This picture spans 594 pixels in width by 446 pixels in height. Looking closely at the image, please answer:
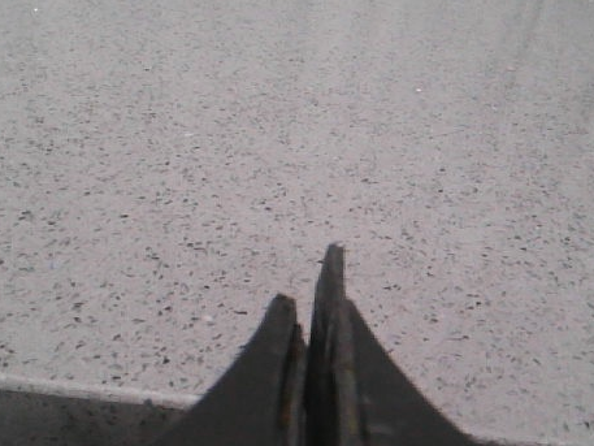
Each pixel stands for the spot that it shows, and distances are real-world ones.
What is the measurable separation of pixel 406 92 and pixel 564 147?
0.304 ft

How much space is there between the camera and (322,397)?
10.1 cm

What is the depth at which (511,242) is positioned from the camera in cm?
25.0

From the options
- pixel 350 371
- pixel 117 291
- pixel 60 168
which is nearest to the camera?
pixel 350 371

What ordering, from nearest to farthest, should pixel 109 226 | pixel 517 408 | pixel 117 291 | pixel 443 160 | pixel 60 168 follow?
1. pixel 517 408
2. pixel 117 291
3. pixel 109 226
4. pixel 60 168
5. pixel 443 160

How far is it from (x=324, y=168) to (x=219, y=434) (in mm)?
219

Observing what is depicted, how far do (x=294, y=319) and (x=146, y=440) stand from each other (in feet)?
0.291

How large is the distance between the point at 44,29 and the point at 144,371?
289 mm

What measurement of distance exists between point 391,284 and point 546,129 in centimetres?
17.5

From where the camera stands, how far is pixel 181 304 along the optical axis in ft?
0.667

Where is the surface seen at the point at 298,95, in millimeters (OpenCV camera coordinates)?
(1, -70, 348)

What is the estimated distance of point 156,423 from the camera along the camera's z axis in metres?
0.175

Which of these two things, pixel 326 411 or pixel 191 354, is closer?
pixel 326 411

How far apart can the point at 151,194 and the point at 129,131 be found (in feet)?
0.182

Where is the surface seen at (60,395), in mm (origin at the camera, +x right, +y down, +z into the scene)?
(-62, 45, 172)

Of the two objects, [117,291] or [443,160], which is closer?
[117,291]

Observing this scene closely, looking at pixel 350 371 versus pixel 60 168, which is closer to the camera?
pixel 350 371

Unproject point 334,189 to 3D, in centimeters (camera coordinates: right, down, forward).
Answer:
(1.6, -1.4, 27.1)

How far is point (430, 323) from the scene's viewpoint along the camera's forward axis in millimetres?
207

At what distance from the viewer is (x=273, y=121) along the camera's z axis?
31.9 centimetres

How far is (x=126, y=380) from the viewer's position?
177 millimetres

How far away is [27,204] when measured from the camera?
239 mm

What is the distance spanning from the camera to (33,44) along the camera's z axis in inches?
14.56
